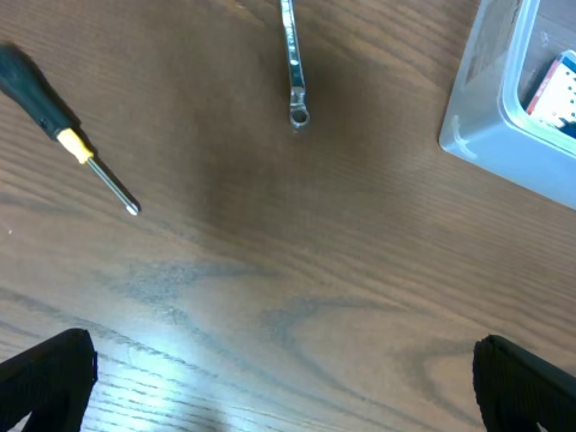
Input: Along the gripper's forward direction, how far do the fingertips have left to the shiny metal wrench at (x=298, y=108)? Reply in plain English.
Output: Along where the gripper points, the separation between its tips and the shiny metal wrench at (x=298, y=108) is 233 millimetres.
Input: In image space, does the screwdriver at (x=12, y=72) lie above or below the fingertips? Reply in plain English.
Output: In the picture, the screwdriver at (x=12, y=72) is above the fingertips.
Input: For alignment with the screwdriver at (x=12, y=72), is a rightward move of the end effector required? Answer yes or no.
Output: no
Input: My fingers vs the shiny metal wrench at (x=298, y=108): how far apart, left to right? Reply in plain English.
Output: Compared with the fingertips, the shiny metal wrench at (x=298, y=108) sits off to the side by 10 millimetres right.
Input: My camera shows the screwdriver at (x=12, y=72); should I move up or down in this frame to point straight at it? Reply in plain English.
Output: For the jaws to point directly at the screwdriver at (x=12, y=72), the camera frame direction is up.
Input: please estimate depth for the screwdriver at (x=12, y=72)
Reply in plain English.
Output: The estimated depth of the screwdriver at (x=12, y=72) from the camera is 257 millimetres.
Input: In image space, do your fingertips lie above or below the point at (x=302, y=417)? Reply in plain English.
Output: The fingertips appear above the point at (x=302, y=417) in the frame.
